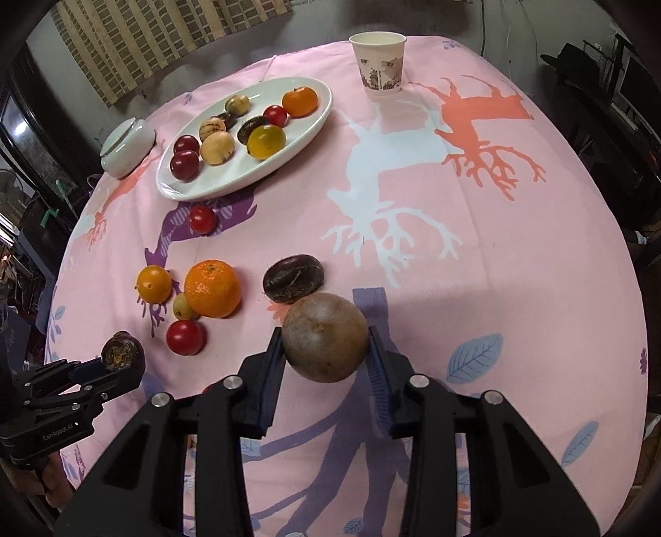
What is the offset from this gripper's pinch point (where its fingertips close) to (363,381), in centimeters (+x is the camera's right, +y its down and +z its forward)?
(2.3, 3.7, 2.8)

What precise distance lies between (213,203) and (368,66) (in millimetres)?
255

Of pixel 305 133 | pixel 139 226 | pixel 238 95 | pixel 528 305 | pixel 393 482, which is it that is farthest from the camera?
pixel 238 95

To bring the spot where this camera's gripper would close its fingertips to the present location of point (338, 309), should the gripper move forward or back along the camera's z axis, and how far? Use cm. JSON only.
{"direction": "back", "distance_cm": 2.0}

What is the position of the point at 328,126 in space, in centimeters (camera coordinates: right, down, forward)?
(0.1, -17.2, 26.9)

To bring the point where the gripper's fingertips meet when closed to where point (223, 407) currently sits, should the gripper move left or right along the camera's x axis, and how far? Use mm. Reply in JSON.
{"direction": "left", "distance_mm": 32}

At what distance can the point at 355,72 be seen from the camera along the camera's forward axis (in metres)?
0.32

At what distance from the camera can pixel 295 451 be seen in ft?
0.47

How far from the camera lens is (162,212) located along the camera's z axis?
28.1cm

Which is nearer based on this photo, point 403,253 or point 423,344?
point 423,344

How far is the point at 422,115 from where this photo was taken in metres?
0.24

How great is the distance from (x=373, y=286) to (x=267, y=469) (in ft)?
0.53

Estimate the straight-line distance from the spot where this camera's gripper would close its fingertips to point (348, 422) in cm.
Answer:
6.9

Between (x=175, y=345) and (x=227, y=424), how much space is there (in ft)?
0.50

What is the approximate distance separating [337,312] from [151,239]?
11.03 inches

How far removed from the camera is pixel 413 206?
0.647 ft

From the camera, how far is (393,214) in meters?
0.20

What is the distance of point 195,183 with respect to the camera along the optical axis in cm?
27.8

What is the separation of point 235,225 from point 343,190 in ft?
0.36

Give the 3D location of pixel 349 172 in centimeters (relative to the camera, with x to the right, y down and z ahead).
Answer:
(2.1, -9.3, 23.1)

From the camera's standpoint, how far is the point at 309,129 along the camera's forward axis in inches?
8.68

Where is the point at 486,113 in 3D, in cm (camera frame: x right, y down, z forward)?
(18.6, -18.3, 21.3)

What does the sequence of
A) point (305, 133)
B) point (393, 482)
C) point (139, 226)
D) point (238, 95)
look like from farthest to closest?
point (238, 95), point (139, 226), point (305, 133), point (393, 482)

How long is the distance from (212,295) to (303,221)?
0.10 meters

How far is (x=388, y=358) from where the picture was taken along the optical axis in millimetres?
91

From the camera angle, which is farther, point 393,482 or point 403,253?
point 403,253

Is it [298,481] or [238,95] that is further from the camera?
[238,95]
